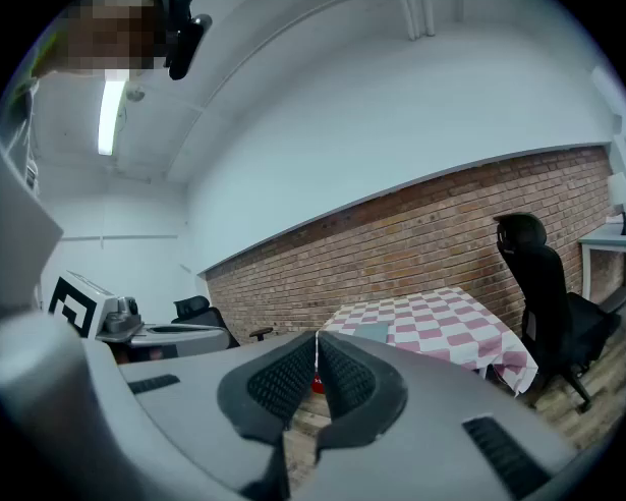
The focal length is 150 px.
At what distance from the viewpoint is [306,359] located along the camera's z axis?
0.291 feet

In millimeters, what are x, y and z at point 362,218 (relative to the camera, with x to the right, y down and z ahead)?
(347, -225, 1033)

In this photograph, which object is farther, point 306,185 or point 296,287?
point 296,287

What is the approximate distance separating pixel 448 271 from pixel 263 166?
5.566 ft

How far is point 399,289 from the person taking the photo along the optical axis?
36.28 inches

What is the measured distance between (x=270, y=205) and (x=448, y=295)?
1.423 meters

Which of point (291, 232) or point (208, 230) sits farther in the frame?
point (208, 230)

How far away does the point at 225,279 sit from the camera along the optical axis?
1.954 meters

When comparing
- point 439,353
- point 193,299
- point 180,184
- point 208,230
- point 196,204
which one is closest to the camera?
point 439,353

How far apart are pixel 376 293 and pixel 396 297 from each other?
5.54 inches

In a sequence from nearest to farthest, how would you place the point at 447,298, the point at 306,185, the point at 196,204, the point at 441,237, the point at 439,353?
the point at 439,353 → the point at 447,298 → the point at 441,237 → the point at 306,185 → the point at 196,204

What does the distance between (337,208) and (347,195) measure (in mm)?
109

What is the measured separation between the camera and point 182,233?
87.48 inches

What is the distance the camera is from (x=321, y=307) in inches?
48.01

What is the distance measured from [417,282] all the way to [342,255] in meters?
0.550

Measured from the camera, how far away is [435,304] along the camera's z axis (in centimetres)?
62.6

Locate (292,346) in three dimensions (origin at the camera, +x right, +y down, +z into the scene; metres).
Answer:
(-0.012, 0.057, 0.081)

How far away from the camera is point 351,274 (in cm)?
108.6

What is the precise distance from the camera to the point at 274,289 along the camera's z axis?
1478mm

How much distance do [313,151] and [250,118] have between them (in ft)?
3.780

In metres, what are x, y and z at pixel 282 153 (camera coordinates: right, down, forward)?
(-0.267, -0.847, 1.206)

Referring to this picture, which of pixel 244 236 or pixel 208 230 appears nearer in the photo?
pixel 244 236

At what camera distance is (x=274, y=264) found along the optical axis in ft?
4.796
